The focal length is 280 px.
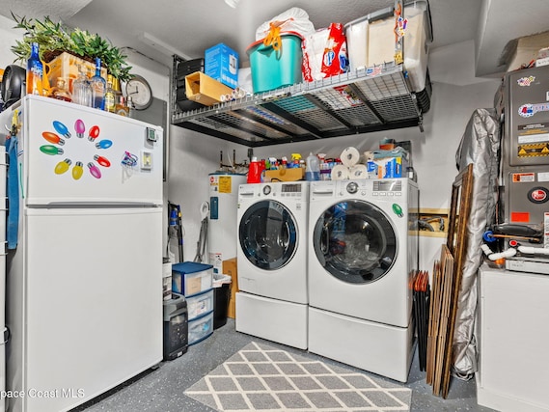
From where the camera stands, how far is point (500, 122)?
206 cm

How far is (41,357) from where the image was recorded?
1.40m

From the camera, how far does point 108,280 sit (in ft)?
5.50

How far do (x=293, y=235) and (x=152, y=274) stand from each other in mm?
1128

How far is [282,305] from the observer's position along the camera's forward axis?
7.94ft

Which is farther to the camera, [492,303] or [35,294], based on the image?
[492,303]

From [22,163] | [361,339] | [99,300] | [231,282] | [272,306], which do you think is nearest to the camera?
[22,163]

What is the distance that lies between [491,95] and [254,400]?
2.95 meters

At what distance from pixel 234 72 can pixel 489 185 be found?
7.13 feet

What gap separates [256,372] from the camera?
6.68ft

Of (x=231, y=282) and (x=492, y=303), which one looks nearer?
(x=492, y=303)

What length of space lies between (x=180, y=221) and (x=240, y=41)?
6.03ft

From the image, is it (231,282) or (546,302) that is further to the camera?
(231,282)

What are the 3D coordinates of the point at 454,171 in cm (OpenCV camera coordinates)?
(158, -31, 258)

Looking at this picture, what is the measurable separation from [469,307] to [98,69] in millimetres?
2919

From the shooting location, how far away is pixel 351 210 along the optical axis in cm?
216

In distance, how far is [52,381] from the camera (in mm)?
1437

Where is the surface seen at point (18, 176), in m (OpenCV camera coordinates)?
(-1.32, -0.15, 1.41)

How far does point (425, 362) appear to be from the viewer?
7.04ft

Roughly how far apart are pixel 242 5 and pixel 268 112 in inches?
30.9

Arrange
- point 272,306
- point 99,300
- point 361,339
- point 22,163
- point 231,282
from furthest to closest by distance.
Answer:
point 231,282 > point 272,306 > point 361,339 > point 99,300 > point 22,163

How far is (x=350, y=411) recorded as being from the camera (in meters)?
1.68

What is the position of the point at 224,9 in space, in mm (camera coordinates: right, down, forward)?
(-386, -1496, 2149)
